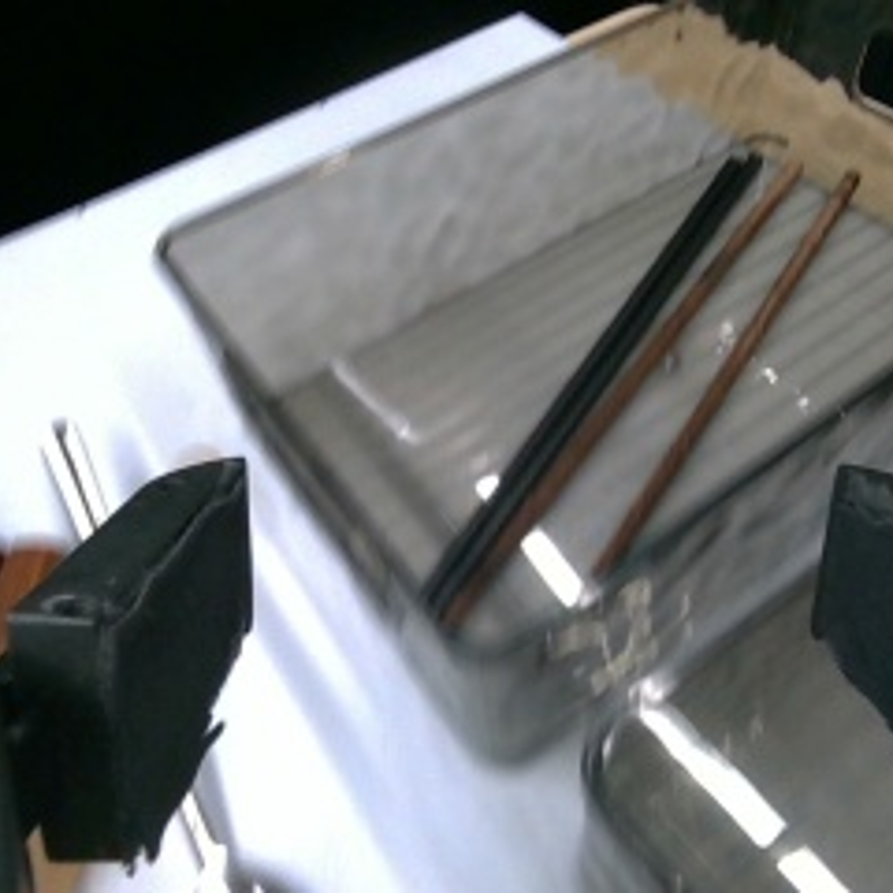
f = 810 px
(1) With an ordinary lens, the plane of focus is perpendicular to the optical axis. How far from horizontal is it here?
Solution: ~37 deg
